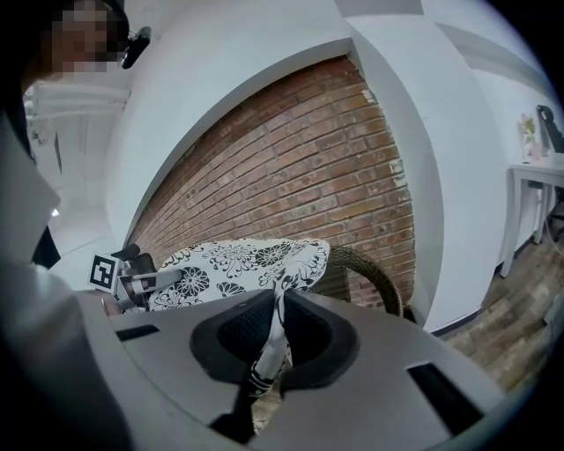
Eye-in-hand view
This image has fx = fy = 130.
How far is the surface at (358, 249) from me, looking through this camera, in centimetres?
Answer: about 55.7 centimetres
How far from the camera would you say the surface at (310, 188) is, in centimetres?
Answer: about 54.8 centimetres
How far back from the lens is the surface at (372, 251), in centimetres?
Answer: about 53.8 centimetres
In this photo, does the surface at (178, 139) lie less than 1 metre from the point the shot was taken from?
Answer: yes
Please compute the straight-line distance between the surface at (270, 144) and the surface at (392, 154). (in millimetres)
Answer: about 510 millimetres
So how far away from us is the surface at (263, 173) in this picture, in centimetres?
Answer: about 59.0 centimetres
